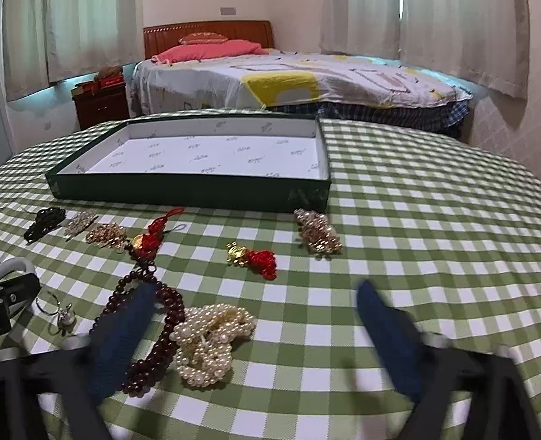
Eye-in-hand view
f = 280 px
Depth-wise, of the surface at (x=347, y=47) and the bed located at (x=299, y=84), the nearer is the bed located at (x=299, y=84).
Of the surface at (x=149, y=295) and the surface at (x=176, y=238), the lower depth value goes to the surface at (x=149, y=295).
Of the surface at (x=248, y=328) and the surface at (x=144, y=1), the one farther from the camera is the surface at (x=144, y=1).
The depth of the surface at (x=173, y=59) is 179.5cm.
The surface at (x=242, y=361) has a depth from the camera of 13.3cm.
distance from the bed located at (x=299, y=84) to the surface at (x=144, y=1) is roughly 232.7cm
